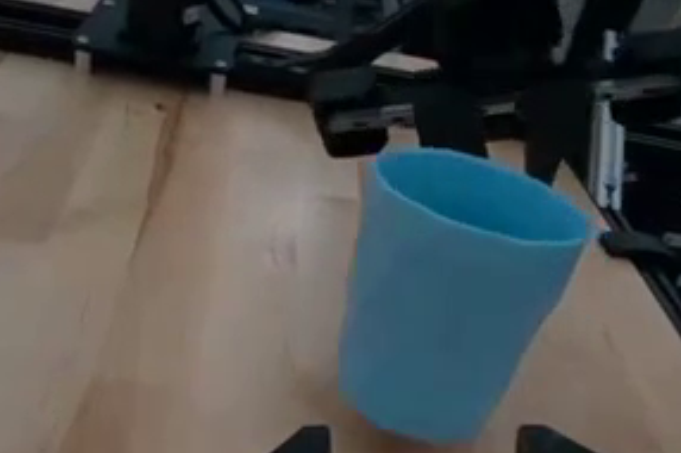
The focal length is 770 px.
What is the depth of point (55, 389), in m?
0.34
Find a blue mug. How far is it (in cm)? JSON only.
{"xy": [446, 287], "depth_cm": 28.8}
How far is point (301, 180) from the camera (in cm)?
54.6
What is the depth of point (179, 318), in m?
0.39
